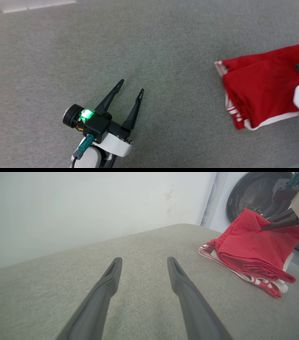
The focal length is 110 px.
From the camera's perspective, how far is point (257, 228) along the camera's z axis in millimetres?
295

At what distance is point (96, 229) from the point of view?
1.669 ft

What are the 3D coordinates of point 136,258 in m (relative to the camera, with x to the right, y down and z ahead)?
(-0.028, 0.016, 0.264)

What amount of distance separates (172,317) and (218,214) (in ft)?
3.54

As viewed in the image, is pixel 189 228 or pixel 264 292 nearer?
pixel 264 292

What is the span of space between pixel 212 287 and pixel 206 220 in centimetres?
102.5

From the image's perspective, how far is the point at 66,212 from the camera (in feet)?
1.34

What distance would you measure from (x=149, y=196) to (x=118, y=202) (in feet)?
0.60

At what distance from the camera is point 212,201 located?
0.97 metres

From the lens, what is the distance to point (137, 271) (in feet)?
0.74

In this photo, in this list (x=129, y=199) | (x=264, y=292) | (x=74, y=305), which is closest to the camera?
(x=74, y=305)

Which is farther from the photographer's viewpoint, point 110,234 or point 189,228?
point 110,234

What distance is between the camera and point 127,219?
58.6cm

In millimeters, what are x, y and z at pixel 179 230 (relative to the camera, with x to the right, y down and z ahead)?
(120, -84, 455)

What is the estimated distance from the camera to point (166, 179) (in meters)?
0.63

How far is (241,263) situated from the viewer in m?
0.25

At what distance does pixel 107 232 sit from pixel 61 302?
1.402 feet

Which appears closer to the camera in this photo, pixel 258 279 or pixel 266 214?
pixel 258 279

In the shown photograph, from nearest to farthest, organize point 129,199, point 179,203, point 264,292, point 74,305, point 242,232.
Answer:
point 74,305 < point 264,292 < point 242,232 < point 129,199 < point 179,203

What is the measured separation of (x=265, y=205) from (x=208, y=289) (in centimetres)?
113.0

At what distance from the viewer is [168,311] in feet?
0.53

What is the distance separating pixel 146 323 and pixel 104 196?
0.49 m

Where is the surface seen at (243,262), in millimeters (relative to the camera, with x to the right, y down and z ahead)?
(203, 24, 241)
